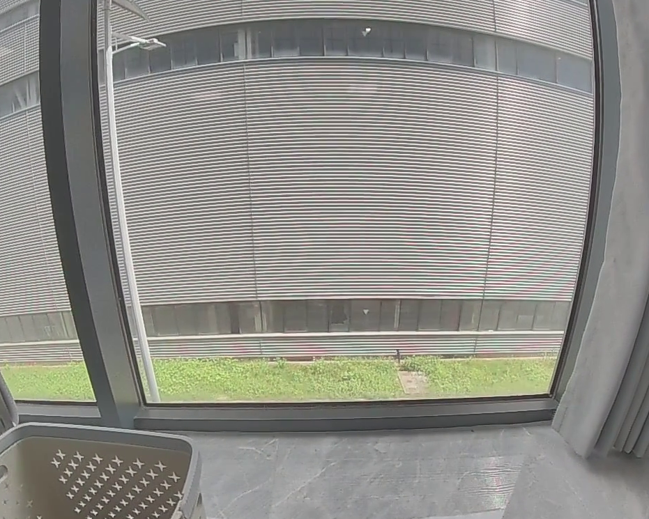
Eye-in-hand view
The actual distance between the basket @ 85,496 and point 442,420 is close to 0.988 m.
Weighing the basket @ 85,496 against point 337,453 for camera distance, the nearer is the basket @ 85,496.
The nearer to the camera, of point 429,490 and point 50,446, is point 50,446.
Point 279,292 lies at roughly 1.028 m from the camera.
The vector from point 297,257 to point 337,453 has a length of 0.561 m.
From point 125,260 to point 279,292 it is 0.465 m.
